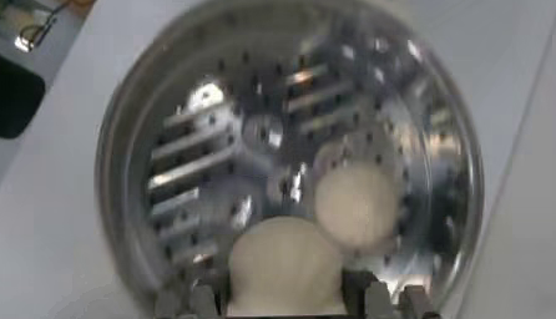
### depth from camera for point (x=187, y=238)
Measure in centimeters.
Roughly 35.6 cm.

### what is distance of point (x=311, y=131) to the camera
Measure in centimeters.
Roughly 38.5 cm.

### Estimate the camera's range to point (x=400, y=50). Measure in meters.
Roughly 0.350 m.

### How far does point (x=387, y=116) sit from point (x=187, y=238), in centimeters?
Roughly 21.5 cm.

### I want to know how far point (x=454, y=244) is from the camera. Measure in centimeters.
Roughly 32.3 cm.

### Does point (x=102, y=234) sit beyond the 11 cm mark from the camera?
Yes.

